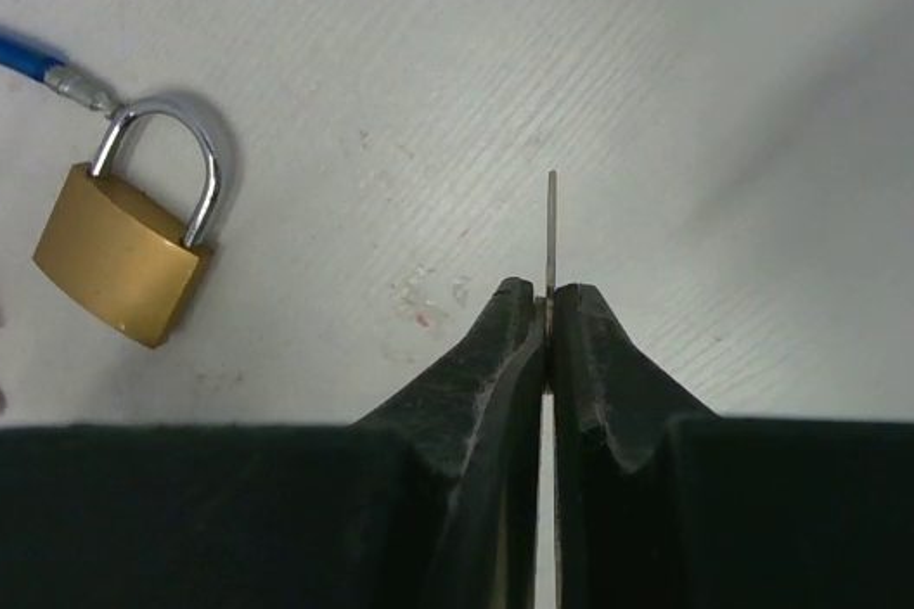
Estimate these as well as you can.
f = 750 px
If the brass padlock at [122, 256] were slid sideways to the nearer side edge of the photo, which edge would it reach, left or right?
Options: right | left

left

Of the two sideways gaps around the brass padlock, is the gap to the left border the smaller one?
Options: no | yes

yes

